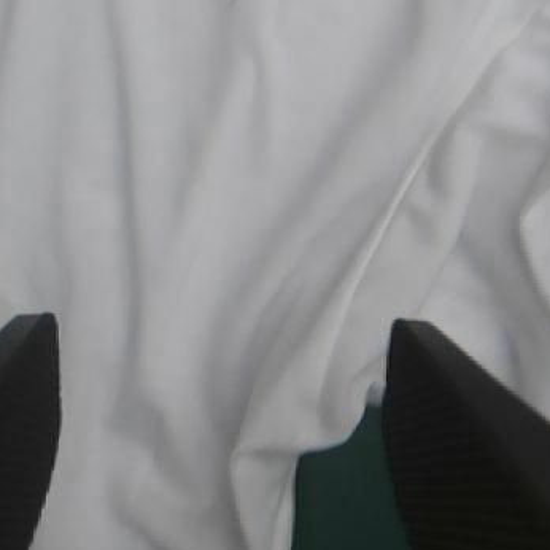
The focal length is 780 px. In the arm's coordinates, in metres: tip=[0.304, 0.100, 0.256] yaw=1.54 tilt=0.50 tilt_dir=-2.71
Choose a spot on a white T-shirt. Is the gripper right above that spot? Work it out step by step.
White T-shirt: pixel (234, 96)
Where the gripper would land: (324, 292)
Gap right in the image ~ -0.035 m
Gap up in the image ~ 0.075 m
Image right, in the arm's axes = (cos(yaw), sin(yaw)) = (cos(1.54), sin(1.54)) = (0.031, 1.000)
Image up, in the arm's axes = (-sin(yaw), cos(yaw)) = (-1.000, 0.031)
Move = gap right * image right + gap up * image up = -0.035 * (0.031, 1.000) + 0.075 * (-1.000, 0.031) = (-0.076, -0.033) m
New position = tip + move = (0.304, 0.100) + (-0.076, -0.033) = (0.228, 0.067) m
Length of the move = sqrt((-0.076)**2 + (-0.033)**2) = 0.083 m
Lined up (within 0.02 m)? 0.083 >= 0.02, so no
